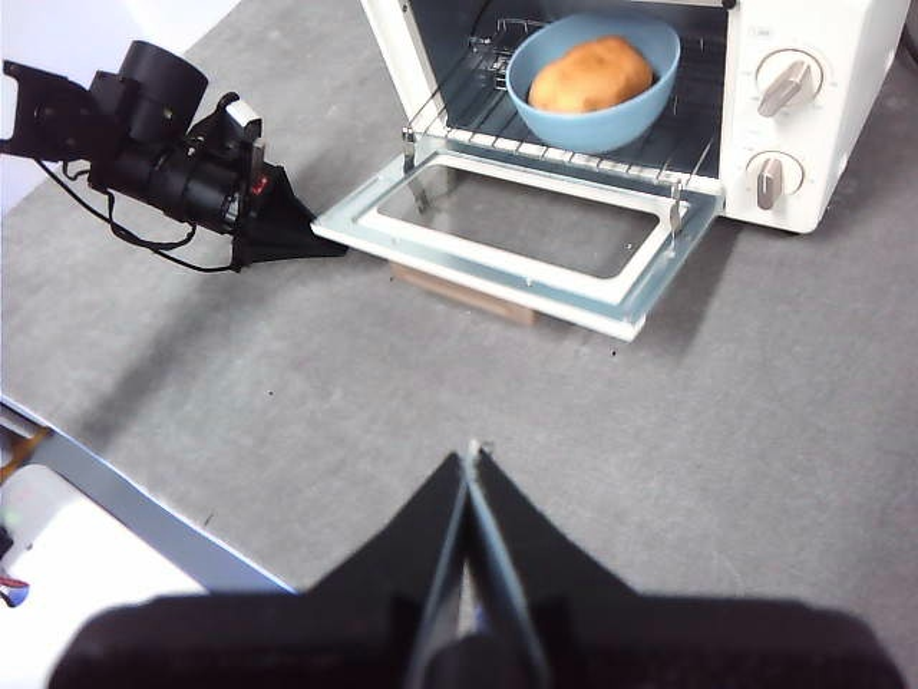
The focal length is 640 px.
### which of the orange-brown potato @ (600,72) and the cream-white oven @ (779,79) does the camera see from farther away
The farther one is the orange-brown potato.

